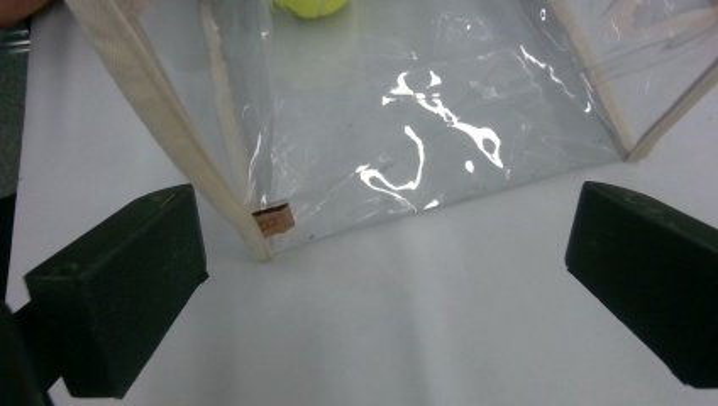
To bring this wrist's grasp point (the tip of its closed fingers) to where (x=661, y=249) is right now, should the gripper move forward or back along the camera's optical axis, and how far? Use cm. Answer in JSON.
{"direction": "back", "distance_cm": 4.5}

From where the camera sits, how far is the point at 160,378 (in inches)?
8.00

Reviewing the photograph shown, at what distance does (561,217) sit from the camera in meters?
0.226

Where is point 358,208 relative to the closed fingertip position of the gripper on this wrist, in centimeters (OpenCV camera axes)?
(-0.9, -0.3, 11.8)

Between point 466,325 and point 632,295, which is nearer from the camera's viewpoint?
point 632,295

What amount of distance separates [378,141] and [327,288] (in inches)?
3.94

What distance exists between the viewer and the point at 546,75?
0.256 meters

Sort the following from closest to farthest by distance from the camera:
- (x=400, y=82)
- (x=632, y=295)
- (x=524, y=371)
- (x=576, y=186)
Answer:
(x=632, y=295) < (x=524, y=371) < (x=576, y=186) < (x=400, y=82)

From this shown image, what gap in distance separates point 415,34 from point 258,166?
0.149 metres

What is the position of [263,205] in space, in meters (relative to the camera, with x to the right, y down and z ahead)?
(-0.059, 0.002, 0.230)

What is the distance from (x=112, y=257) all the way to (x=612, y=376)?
24.2cm

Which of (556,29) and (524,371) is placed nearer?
(524,371)

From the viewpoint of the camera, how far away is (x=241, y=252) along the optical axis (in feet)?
0.730

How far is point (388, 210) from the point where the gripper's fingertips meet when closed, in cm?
11.7

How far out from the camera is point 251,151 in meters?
0.241

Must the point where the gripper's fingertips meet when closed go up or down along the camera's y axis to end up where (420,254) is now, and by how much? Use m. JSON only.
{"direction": "down", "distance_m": 0.025}

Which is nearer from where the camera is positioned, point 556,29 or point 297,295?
point 297,295

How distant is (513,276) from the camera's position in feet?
0.709

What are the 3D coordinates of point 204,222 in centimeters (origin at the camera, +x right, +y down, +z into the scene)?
(-9.6, 1.2, 22.9)

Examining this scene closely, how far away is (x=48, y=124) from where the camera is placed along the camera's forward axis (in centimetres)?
25.2

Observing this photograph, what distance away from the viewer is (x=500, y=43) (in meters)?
0.264

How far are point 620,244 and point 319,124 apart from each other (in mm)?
201

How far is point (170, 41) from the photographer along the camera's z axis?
0.272 meters

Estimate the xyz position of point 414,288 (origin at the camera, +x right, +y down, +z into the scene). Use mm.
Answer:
(33, 50, 215)

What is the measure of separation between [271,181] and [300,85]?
74 millimetres

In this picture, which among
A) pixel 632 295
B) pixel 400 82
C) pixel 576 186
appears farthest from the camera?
pixel 400 82
